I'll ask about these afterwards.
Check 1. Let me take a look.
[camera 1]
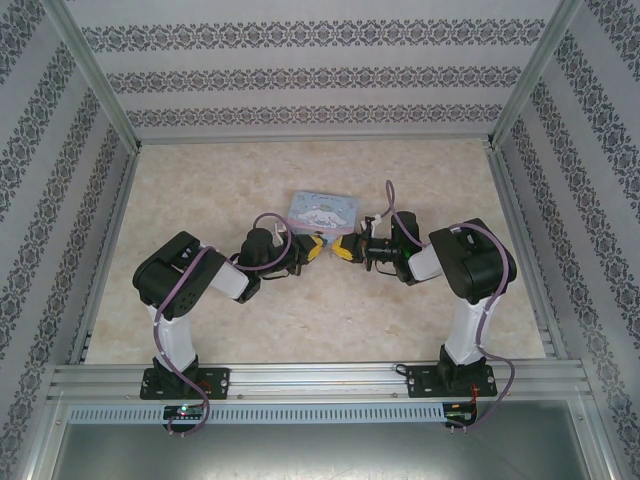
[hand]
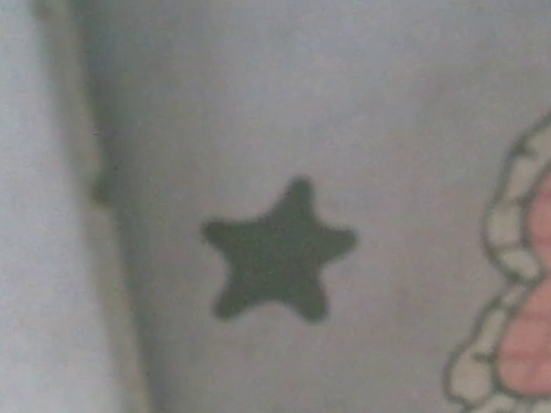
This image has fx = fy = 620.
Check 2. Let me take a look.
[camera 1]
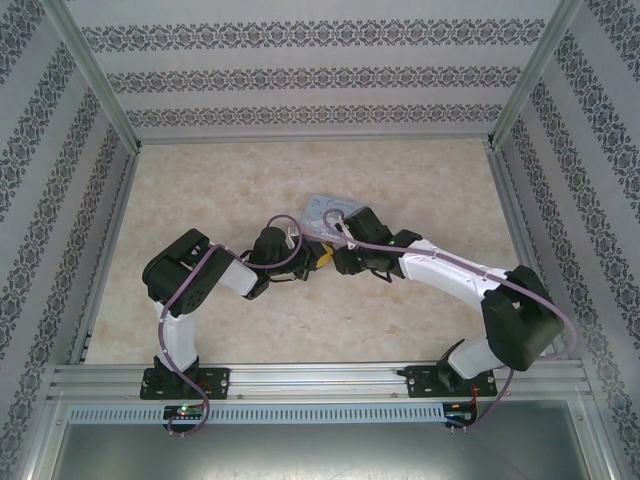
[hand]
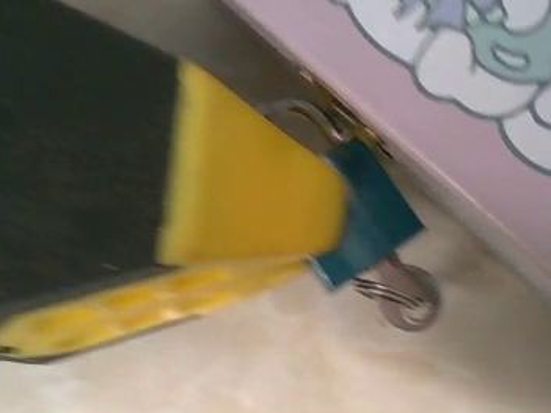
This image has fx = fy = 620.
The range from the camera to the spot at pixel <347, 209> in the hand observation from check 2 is 12 cm.
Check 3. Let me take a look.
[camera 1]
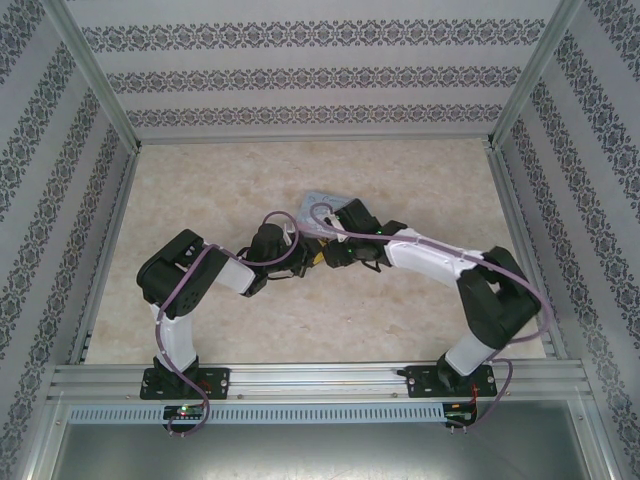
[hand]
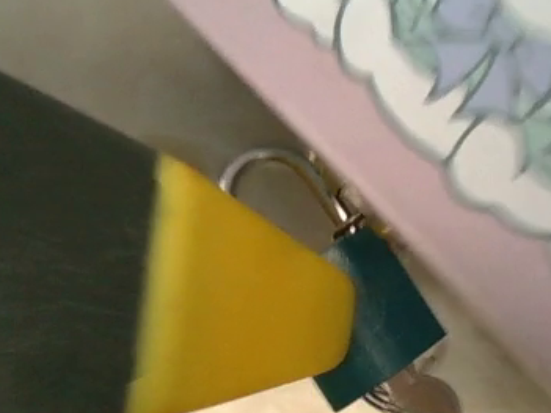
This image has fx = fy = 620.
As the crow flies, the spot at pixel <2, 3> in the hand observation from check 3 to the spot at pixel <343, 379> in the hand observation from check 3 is 16 cm.
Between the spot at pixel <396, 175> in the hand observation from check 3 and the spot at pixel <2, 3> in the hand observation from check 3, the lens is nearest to the spot at pixel <396, 175> in the hand observation from check 3.
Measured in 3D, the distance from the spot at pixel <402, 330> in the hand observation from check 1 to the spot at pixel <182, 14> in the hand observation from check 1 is 3 cm.
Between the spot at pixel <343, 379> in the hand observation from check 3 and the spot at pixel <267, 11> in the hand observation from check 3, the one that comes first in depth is the spot at pixel <267, 11> in the hand observation from check 3.
